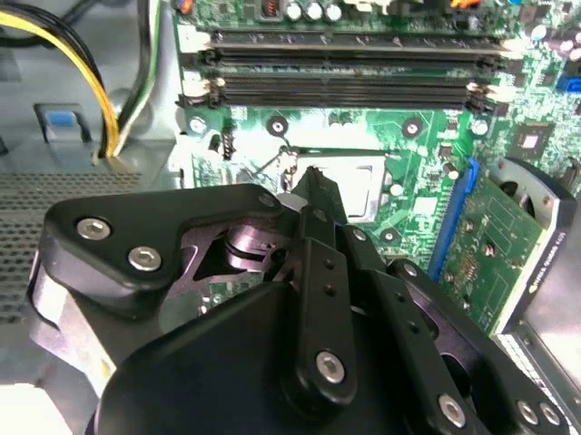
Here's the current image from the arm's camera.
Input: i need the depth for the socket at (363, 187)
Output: approximately 215 millimetres
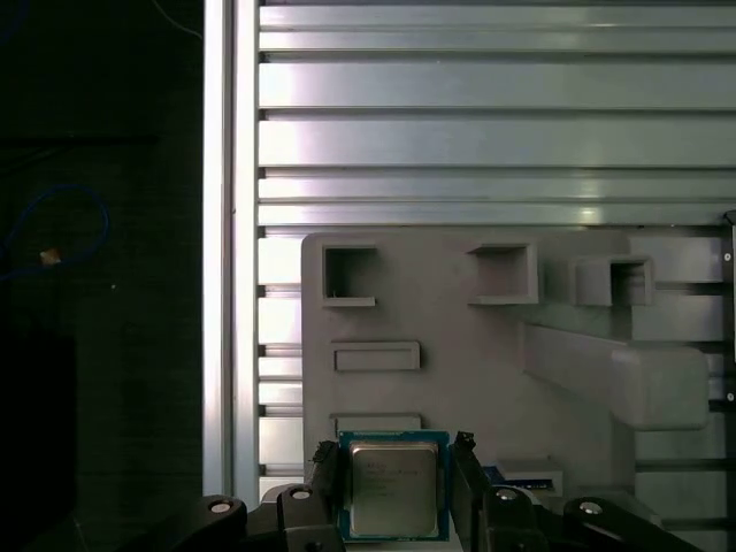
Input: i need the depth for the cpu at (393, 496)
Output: approximately 150 millimetres
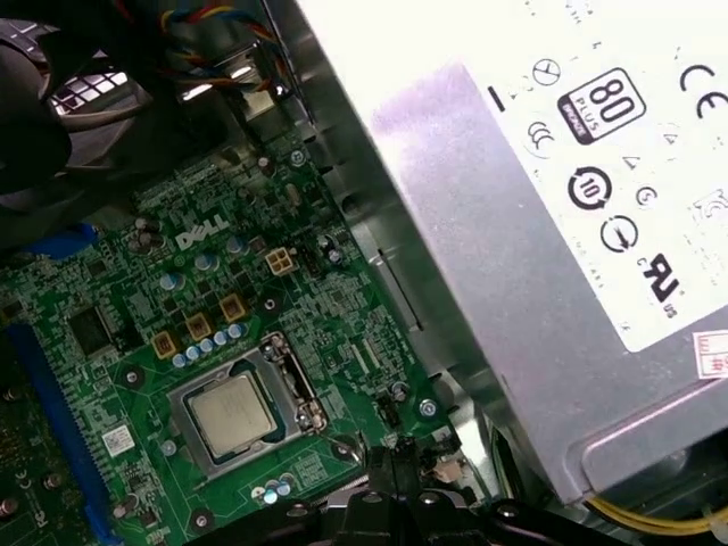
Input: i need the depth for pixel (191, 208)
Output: approximately 217 millimetres
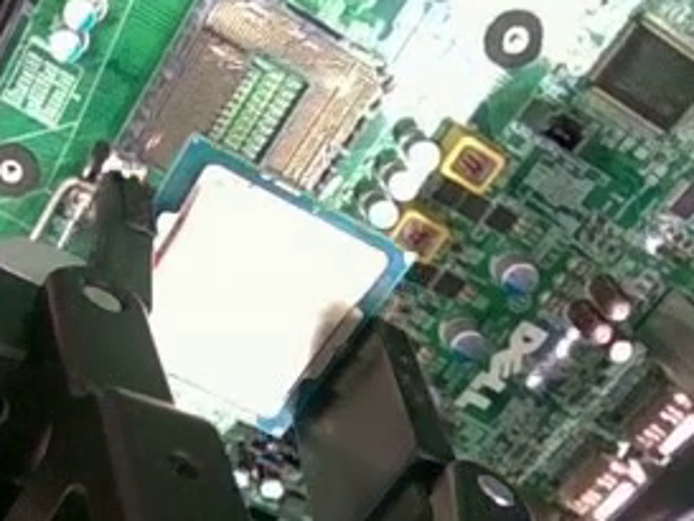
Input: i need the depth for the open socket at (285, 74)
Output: approximately 208 millimetres
